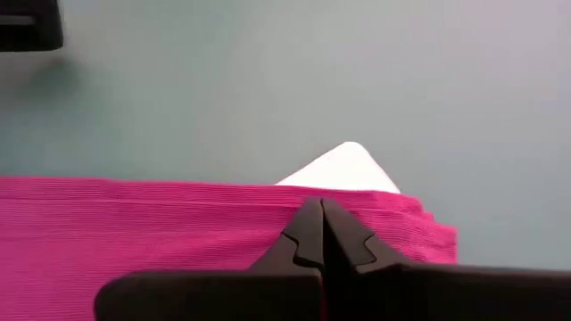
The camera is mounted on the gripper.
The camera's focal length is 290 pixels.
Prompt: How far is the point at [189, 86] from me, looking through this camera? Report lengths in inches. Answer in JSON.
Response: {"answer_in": 5.3}

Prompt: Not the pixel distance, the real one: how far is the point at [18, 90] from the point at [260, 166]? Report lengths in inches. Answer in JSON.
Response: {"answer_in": 4.3}

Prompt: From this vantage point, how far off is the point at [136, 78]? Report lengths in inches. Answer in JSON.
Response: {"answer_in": 5.2}

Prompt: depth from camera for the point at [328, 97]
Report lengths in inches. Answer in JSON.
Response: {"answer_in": 5.7}

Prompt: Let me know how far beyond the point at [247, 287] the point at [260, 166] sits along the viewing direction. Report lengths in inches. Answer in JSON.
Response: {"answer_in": 3.5}

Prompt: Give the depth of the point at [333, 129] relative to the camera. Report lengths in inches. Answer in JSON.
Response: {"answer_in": 5.4}

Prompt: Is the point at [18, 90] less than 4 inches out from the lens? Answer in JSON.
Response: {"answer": false}

